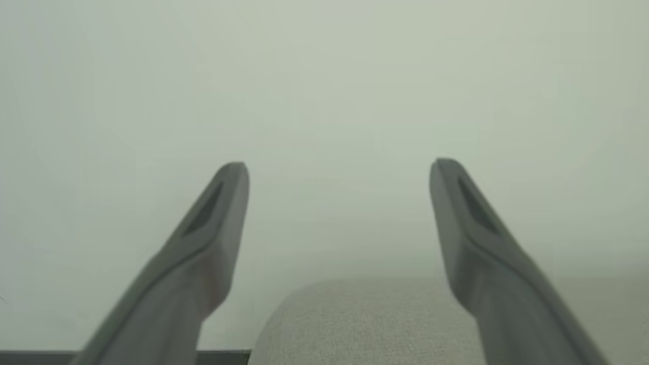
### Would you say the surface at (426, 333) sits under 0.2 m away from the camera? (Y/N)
N

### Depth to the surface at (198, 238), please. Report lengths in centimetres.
It's 8.6 cm away.

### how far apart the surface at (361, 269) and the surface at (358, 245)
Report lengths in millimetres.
approx 44 mm

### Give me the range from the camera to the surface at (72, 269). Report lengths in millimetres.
The depth is 743 mm.

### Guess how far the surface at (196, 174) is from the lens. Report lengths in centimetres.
It's about 69.0 cm away.

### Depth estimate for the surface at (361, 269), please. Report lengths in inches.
I'd estimate 30.4 in.

